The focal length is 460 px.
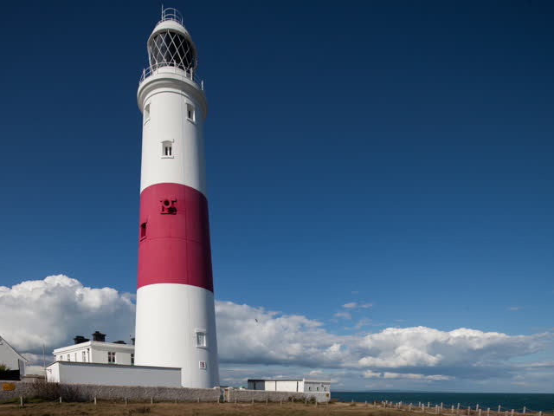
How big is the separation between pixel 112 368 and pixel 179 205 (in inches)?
390

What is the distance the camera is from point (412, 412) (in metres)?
34.1

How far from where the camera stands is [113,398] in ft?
77.7

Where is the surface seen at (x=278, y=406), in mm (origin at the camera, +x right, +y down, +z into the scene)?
(32, 12507, 29172)

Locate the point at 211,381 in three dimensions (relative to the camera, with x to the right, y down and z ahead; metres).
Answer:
(-3.90, 10.27, 26.99)

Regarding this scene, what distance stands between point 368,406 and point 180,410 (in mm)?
21211

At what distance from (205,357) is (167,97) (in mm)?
16471

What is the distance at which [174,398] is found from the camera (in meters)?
24.9

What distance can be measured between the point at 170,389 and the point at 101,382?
146 inches

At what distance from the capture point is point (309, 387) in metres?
34.9

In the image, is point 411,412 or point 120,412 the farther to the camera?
point 411,412

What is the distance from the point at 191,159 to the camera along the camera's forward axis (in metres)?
29.1

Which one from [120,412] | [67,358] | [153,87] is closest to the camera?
[120,412]

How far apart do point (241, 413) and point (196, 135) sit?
17131 mm

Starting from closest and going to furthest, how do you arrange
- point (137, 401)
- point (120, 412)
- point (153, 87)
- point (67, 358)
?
point (120, 412)
point (137, 401)
point (153, 87)
point (67, 358)

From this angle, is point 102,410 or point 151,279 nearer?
point 102,410

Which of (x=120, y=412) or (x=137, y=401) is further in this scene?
(x=137, y=401)

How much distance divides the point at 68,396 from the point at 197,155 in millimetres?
15768

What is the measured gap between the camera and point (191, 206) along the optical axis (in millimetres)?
27973

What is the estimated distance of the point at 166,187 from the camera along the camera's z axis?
27747mm

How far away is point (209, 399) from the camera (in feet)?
86.5

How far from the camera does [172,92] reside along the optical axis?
1169 inches

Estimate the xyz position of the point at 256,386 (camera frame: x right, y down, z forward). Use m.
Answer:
(-1.65, 13.98, 35.95)
